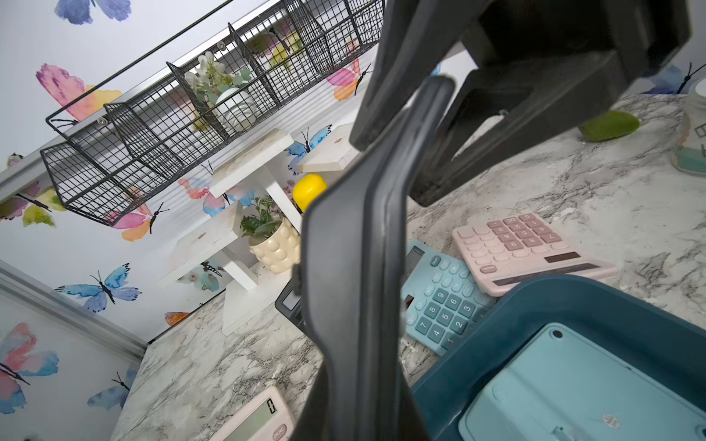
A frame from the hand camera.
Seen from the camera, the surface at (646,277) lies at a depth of 25.3 cm.
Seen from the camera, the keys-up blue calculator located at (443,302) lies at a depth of 30.7 cm.
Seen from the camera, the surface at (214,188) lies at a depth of 37.8 cm.
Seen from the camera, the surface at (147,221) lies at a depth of 54.6 cm.
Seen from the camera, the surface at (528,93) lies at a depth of 9.0 cm.
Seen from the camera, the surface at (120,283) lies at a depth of 57.4 cm.
